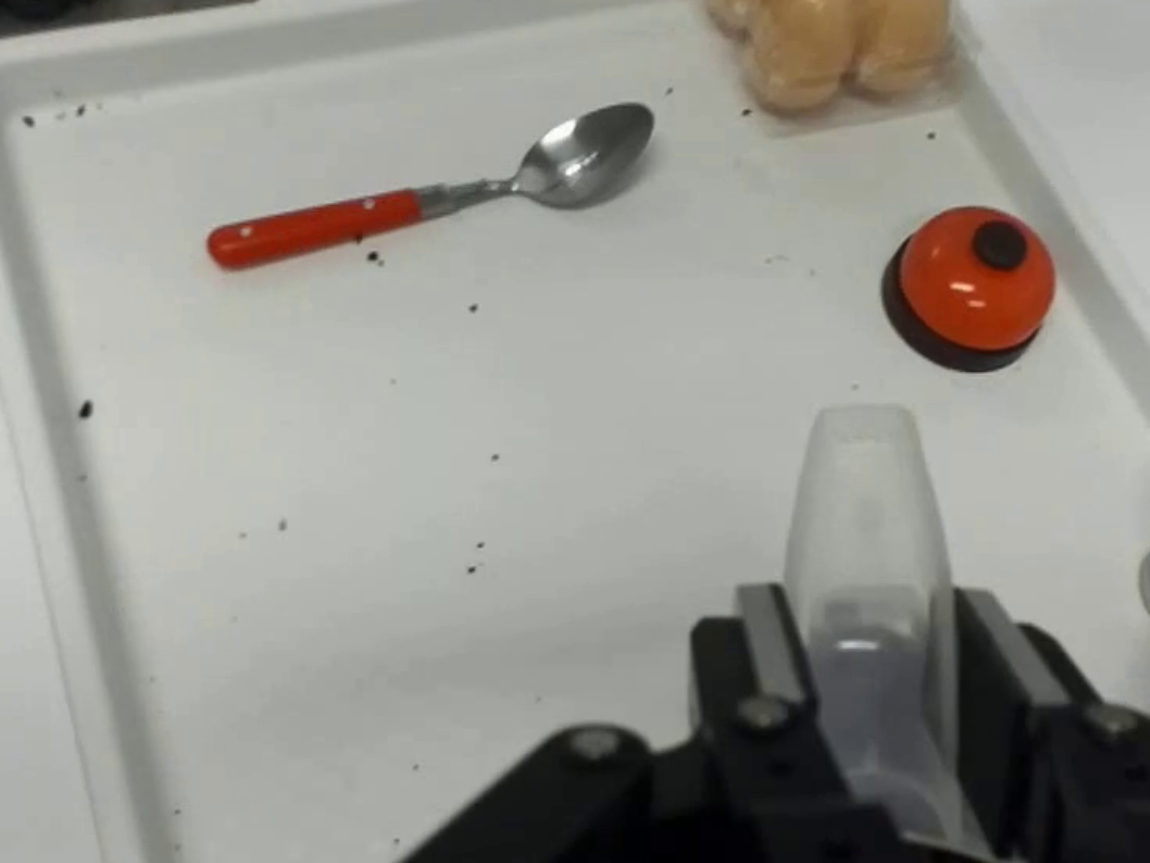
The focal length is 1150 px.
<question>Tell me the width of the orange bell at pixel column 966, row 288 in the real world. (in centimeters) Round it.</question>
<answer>7 cm</answer>
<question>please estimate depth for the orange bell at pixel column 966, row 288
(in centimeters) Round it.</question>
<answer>46 cm</answer>
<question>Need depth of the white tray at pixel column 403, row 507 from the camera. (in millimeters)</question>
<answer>434 mm</answer>
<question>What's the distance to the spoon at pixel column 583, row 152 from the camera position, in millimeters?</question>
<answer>481 mm</answer>
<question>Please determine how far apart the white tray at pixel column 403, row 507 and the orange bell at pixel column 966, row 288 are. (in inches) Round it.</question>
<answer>9 in</answer>
